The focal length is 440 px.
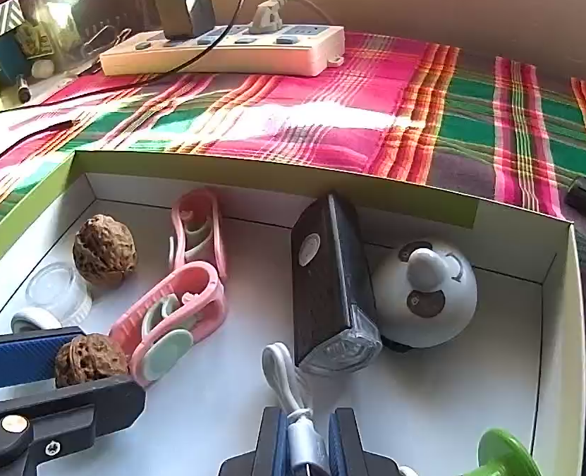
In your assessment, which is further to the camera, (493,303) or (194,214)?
(194,214)

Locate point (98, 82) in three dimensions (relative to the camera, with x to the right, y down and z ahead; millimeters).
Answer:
(-210, -178, 421)

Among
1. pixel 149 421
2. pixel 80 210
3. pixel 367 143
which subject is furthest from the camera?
pixel 367 143

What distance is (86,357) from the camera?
12.8 centimetres

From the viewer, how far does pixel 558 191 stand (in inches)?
8.27

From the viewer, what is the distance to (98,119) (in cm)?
33.5

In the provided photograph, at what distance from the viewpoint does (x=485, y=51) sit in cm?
42.8

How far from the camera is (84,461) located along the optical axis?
4.84 inches

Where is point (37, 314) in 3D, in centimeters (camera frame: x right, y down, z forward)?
(-10.2, 2.7, 15.0)

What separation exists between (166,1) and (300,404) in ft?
1.287

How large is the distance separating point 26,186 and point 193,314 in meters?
0.210

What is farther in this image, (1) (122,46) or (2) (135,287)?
(1) (122,46)

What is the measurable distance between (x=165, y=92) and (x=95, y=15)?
283mm

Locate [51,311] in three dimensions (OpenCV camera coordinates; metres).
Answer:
(-0.098, 0.026, 0.155)

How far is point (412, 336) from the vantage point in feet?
0.445

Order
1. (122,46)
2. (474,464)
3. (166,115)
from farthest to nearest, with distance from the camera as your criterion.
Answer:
(122,46) > (166,115) > (474,464)

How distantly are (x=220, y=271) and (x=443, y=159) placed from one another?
0.463ft

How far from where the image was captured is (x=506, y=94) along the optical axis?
1.003 feet

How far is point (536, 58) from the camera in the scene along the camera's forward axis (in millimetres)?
402

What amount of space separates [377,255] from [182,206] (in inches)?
3.45

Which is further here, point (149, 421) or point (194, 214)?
point (194, 214)

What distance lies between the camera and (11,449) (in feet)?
0.253

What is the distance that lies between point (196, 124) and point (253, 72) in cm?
9.9
